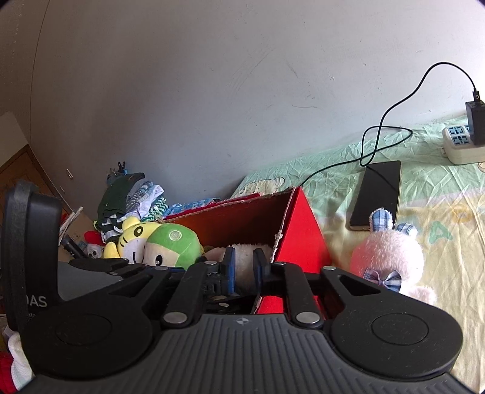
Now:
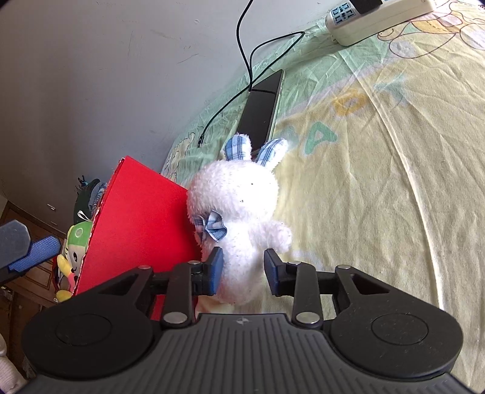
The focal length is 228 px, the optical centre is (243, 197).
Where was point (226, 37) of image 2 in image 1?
[350, 106]
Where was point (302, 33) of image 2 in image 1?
[410, 132]
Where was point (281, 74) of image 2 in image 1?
[400, 166]
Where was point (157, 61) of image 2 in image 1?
[276, 94]
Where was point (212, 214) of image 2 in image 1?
[393, 273]
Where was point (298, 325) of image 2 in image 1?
on the gripper
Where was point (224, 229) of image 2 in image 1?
[400, 287]
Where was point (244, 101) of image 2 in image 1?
[356, 174]
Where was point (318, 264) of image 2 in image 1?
hidden
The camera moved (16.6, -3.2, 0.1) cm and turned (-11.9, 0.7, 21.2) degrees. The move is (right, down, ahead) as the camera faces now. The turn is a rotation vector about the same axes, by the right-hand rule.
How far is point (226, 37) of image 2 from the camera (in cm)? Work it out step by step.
Same point in image 1: (350, 106)
Lens distortion: too large to triangulate
Depth ≈ 39.4 cm
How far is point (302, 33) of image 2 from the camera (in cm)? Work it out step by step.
Same point in image 1: (410, 132)
Lens distortion: too large to triangulate
Depth ≈ 34.4 cm
